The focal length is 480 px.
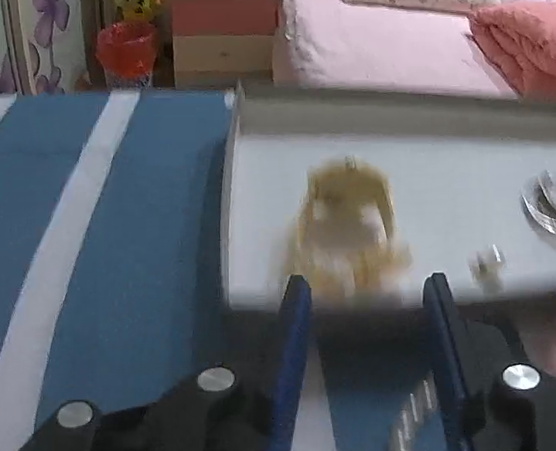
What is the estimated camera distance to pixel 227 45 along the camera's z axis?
184.7cm

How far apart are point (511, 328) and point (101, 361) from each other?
0.666 ft

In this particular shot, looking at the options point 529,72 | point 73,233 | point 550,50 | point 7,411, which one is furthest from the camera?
point 529,72

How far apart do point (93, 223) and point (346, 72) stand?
1014 mm

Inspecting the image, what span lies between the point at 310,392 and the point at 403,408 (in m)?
0.041

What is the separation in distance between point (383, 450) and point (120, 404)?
0.372 feet

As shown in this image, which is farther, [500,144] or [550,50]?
[550,50]

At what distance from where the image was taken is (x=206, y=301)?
0.785 ft

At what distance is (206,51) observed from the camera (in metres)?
1.861

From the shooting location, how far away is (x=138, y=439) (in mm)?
75

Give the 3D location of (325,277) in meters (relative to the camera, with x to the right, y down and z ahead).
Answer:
(0.023, 0.025, 0.228)

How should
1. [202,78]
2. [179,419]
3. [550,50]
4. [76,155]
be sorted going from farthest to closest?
[202,78] → [550,50] → [76,155] → [179,419]

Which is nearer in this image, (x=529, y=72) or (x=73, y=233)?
(x=73, y=233)

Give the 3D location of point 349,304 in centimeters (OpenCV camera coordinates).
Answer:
(2.9, 3.4, 19.8)

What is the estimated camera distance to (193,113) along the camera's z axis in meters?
0.380

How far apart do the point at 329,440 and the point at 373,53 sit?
1.245 m

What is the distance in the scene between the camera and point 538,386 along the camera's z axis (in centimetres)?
7.0

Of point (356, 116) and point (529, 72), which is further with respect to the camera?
point (529, 72)

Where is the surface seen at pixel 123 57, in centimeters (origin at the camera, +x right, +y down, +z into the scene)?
(-63.5, -63.9, 173.7)

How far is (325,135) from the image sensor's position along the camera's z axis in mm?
356

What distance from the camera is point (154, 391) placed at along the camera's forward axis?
0.199 m

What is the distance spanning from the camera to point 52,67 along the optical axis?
1.586 meters

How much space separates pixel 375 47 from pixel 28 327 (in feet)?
4.206
